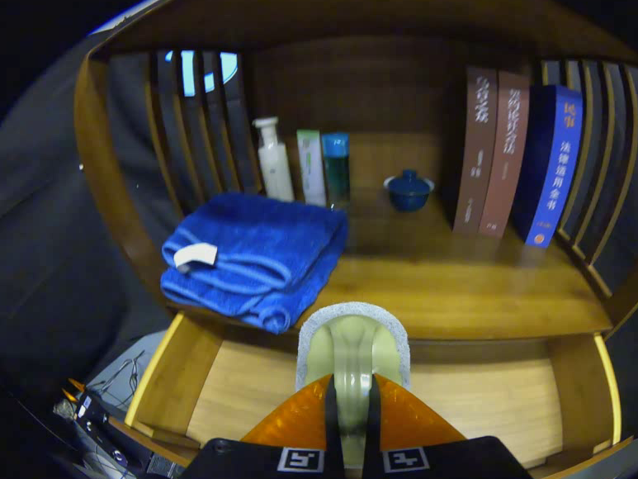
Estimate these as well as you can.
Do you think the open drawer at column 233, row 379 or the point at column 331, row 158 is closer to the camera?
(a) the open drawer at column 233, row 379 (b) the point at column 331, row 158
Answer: (a) the open drawer at column 233, row 379
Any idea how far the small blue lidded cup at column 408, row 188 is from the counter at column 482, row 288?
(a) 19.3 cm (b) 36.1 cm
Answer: (a) 19.3 cm
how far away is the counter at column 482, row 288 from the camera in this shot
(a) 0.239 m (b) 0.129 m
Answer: (a) 0.239 m
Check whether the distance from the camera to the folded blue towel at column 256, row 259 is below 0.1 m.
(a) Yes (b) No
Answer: (b) No
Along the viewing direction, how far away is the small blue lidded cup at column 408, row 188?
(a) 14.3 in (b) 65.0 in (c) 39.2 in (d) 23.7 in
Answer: (a) 14.3 in
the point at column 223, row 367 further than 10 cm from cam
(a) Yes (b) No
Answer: (a) Yes
